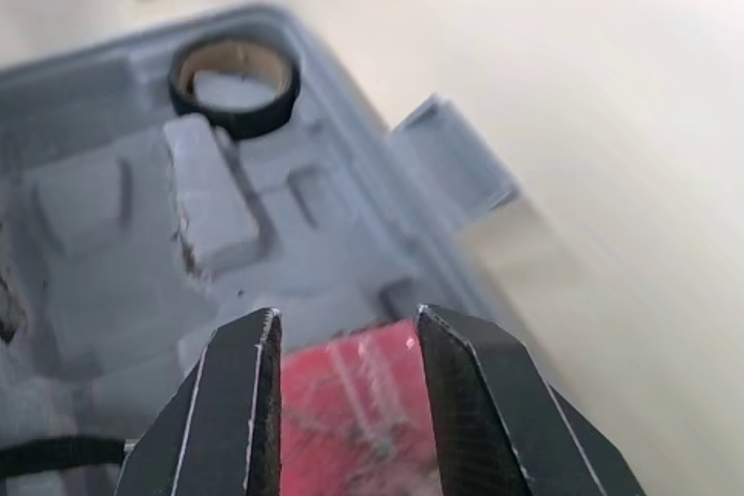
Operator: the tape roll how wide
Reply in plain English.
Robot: It's about 1.6 inches across.
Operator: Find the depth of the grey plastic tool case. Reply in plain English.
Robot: It's 6.3 inches away.
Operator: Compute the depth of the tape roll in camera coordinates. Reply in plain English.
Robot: About 7.8 inches.
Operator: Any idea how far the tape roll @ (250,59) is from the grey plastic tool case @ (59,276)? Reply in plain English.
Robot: About 3.8 inches, straight-line.
